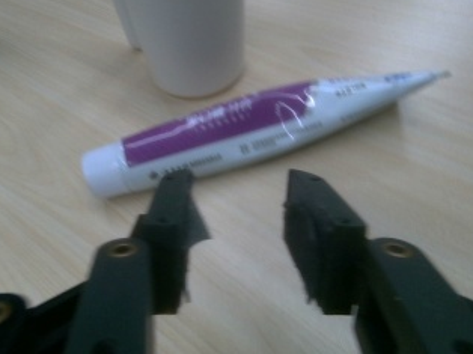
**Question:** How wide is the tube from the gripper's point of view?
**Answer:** The breadth of the tube is about 3.4 cm.

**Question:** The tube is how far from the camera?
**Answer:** From where the picture was taken, the tube is about 17.5 cm away.

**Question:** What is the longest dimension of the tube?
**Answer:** The maximum extent of the tube is roughly 19.4 cm.

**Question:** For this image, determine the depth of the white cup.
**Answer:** The white cup sits 18.1 cm from the camera.

